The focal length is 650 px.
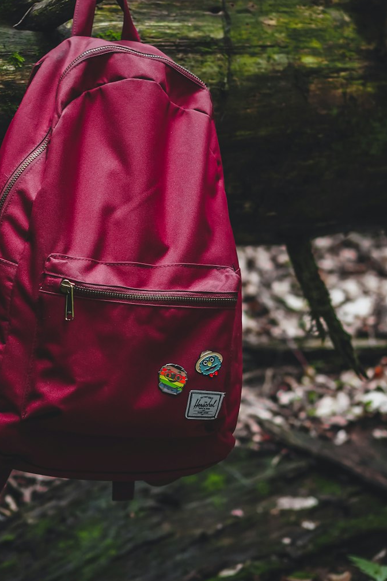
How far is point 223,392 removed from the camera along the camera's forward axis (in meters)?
1.60

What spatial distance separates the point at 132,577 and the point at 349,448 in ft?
4.52

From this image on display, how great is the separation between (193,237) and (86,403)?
464mm

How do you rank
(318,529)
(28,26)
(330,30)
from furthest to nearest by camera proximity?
1. (318,529)
2. (330,30)
3. (28,26)

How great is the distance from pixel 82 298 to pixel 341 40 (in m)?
1.46

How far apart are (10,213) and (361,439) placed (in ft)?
8.92

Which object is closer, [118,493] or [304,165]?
[118,493]

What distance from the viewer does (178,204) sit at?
157 centimetres

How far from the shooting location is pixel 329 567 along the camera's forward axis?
292cm

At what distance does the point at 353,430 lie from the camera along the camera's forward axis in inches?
147

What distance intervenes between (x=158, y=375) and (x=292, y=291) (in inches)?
154

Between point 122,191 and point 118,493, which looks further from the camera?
point 118,493

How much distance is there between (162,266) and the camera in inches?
59.6

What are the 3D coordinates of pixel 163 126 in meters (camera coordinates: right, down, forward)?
(-0.07, -0.41, 1.59)

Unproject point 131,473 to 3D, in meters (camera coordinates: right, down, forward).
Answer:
(-0.15, 0.44, 1.58)

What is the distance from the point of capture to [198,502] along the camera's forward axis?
3.14 meters

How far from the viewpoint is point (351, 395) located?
4.10m

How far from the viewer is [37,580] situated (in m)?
2.67

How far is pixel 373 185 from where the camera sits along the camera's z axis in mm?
2481

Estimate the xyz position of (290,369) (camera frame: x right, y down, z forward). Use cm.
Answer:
(64, 52, 439)

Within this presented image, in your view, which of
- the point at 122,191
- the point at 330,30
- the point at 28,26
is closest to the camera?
the point at 122,191

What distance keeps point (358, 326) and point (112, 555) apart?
2715 millimetres

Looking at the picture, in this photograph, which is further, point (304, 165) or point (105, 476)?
point (304, 165)
